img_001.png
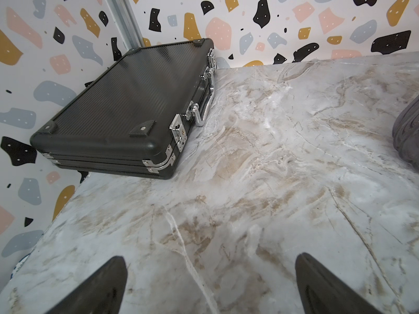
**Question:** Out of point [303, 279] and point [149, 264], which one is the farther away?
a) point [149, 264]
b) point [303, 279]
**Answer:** a) point [149, 264]

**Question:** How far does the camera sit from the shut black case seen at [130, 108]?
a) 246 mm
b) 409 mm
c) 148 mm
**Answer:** a) 246 mm

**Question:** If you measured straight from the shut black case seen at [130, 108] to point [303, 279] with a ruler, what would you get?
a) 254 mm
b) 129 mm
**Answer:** a) 254 mm

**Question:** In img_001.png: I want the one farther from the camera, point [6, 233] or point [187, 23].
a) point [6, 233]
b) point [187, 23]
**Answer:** b) point [187, 23]

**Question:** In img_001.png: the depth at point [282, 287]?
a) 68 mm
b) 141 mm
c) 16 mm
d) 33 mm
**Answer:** b) 141 mm

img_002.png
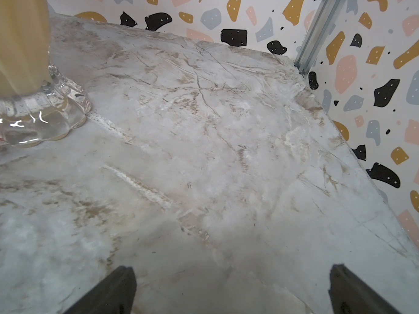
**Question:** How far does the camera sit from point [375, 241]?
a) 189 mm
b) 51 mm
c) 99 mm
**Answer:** a) 189 mm

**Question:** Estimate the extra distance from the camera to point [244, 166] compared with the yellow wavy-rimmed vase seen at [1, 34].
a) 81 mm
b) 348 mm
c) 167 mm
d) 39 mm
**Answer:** a) 81 mm

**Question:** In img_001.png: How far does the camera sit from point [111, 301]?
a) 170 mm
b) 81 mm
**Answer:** b) 81 mm

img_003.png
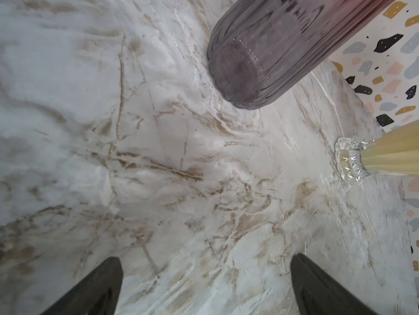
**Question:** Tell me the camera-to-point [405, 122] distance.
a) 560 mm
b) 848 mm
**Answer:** a) 560 mm

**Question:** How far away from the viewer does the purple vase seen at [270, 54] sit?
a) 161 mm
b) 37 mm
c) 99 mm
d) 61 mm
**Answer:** a) 161 mm

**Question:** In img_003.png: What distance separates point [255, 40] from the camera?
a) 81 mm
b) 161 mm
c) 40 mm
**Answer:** b) 161 mm

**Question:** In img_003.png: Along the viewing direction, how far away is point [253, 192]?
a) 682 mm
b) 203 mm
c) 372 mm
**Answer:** b) 203 mm

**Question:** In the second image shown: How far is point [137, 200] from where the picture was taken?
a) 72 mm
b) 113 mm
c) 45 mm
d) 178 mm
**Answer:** d) 178 mm

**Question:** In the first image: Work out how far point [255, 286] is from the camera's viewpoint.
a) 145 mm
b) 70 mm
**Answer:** a) 145 mm

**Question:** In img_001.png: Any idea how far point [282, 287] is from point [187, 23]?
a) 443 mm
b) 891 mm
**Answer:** a) 443 mm

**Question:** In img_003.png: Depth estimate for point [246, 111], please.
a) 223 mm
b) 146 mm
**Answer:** a) 223 mm

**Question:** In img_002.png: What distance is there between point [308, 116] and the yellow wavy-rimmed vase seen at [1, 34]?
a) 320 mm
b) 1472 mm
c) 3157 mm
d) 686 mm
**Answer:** a) 320 mm

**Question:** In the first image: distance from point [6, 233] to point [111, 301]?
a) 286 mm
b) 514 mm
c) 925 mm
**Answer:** a) 286 mm

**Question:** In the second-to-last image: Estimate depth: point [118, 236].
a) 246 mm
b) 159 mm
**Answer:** b) 159 mm

